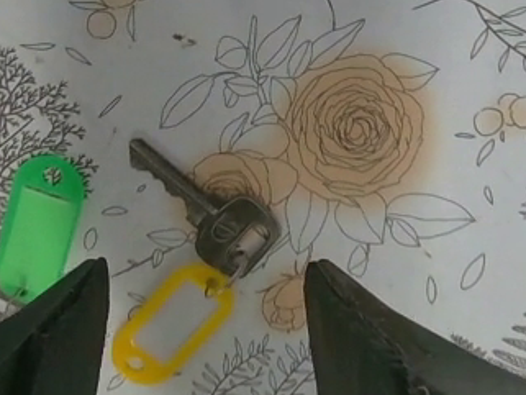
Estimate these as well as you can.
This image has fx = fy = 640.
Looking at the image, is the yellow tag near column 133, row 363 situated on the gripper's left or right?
Left.
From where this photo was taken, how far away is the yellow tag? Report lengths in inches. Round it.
8 in.
